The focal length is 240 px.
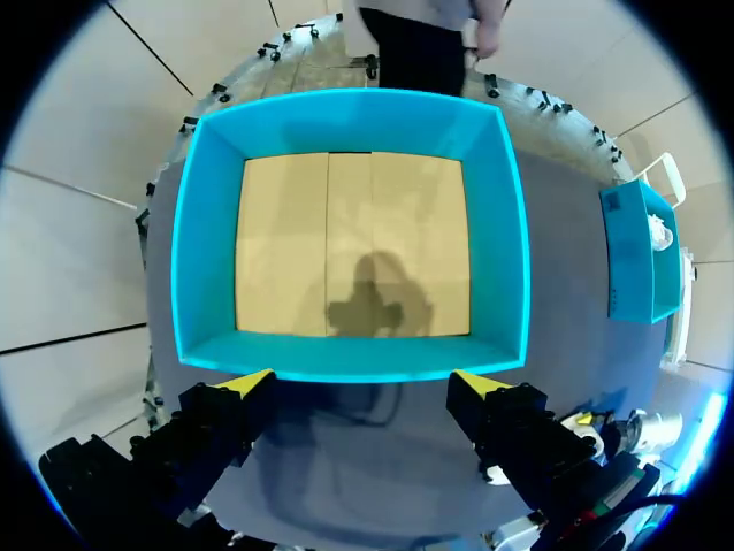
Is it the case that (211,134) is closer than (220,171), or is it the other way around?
(211,134)

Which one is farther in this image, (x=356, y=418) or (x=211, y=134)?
(x=356, y=418)

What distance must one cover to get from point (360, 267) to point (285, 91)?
146.4 centimetres

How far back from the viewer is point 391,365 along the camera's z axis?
0.227 meters

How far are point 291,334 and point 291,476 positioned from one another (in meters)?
0.303

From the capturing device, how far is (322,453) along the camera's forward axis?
33.4 cm

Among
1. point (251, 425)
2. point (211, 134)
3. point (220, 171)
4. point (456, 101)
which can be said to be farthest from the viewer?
point (220, 171)

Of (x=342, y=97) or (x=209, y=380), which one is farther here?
(x=209, y=380)

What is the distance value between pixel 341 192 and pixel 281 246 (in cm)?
11.7

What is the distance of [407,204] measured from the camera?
341 millimetres

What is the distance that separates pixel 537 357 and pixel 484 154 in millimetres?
353

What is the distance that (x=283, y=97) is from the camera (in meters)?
0.209

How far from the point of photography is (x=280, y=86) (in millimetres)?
1129

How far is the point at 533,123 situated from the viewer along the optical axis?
3.772 ft

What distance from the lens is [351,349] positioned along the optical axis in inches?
11.17

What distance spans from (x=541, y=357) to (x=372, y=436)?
33.4 cm

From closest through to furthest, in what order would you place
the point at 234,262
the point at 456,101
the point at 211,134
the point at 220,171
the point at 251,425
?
1. the point at 251,425
2. the point at 456,101
3. the point at 211,134
4. the point at 220,171
5. the point at 234,262

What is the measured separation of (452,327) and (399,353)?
11.8 centimetres

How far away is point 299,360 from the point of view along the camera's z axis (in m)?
0.236

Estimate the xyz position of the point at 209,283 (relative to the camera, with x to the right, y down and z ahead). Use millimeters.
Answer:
(-202, 9, 267)

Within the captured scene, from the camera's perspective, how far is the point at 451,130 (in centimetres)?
26.7

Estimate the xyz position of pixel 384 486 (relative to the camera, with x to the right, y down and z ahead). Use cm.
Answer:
(3.5, 40.0, 33.4)

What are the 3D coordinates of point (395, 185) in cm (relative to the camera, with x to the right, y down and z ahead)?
(4.2, -13.3, 34.1)
